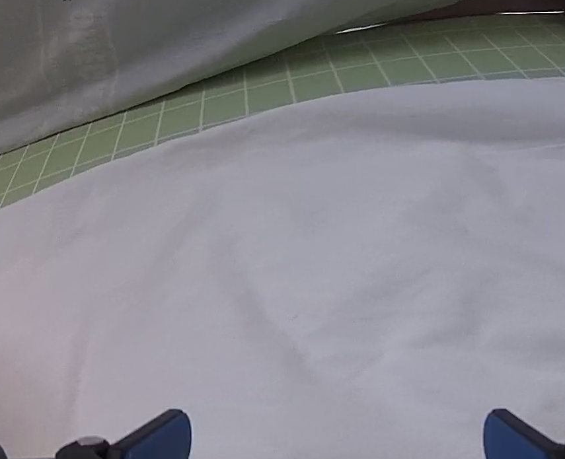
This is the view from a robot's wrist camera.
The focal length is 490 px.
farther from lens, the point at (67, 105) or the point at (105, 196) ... point at (67, 105)
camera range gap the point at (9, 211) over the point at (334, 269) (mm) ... 129
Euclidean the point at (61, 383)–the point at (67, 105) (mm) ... 306
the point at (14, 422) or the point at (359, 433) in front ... point at (359, 433)
